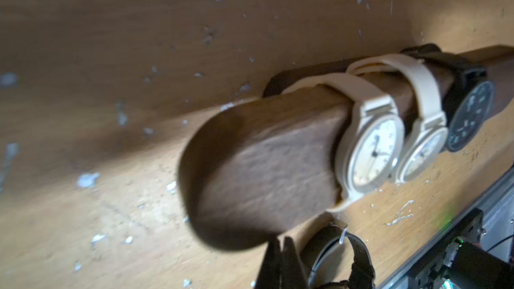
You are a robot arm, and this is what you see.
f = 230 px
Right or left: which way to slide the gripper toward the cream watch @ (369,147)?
Right.
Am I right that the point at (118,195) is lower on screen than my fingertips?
No.
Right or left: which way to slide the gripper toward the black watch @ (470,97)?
Right.
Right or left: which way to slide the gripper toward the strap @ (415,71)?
Right.
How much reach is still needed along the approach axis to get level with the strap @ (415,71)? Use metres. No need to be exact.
0.04 metres.
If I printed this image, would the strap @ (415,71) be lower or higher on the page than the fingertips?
Higher.
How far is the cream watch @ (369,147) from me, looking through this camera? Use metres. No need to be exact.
0.08 metres.
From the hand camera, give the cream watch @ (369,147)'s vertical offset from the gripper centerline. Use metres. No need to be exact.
0.04 metres up.
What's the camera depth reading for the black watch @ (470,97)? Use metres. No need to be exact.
0.12 metres.
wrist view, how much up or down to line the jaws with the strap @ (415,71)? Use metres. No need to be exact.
0.06 metres up.
